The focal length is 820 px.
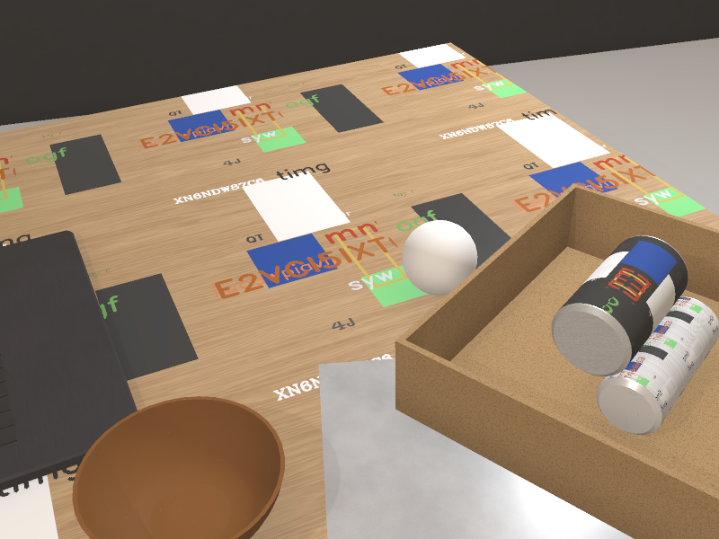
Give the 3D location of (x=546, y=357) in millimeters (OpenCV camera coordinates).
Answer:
(165, 78, 723)

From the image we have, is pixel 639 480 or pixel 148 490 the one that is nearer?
pixel 639 480

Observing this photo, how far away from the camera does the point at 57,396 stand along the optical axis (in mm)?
689

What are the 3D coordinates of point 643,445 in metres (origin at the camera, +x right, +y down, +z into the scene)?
(0.221, 0.137, 0.639)

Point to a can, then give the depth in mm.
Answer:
(660, 368), 634 mm

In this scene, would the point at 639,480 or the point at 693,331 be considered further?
the point at 693,331

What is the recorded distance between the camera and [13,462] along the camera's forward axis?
24.89 inches

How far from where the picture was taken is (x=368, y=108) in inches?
45.52

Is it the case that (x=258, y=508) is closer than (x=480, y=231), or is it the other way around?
(x=258, y=508)

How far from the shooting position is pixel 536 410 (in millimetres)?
575

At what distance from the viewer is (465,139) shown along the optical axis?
42.14 inches

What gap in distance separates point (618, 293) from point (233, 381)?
13.00 inches

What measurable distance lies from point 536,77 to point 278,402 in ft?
8.28

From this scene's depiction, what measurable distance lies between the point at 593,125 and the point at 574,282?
198.2cm

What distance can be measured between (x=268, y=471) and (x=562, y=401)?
0.25 metres

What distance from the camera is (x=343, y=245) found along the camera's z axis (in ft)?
2.89

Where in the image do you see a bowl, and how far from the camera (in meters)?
(181, 473), 0.626 meters

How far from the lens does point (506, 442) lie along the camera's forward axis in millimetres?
612

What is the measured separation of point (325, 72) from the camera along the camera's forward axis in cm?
126.5
